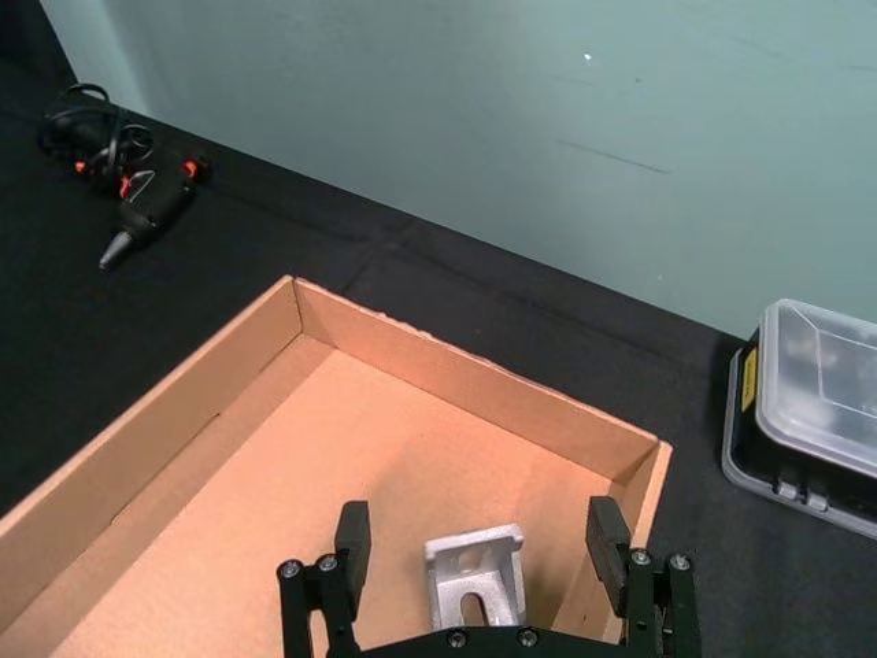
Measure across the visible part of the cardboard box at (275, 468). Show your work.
Actual span ≈ 23.3 cm
Edges: (62, 468), (665, 468)
Span in the image = 665 - 62 = 603 px
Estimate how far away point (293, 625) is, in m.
0.120
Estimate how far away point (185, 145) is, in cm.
40.1
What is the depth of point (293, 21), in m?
0.662
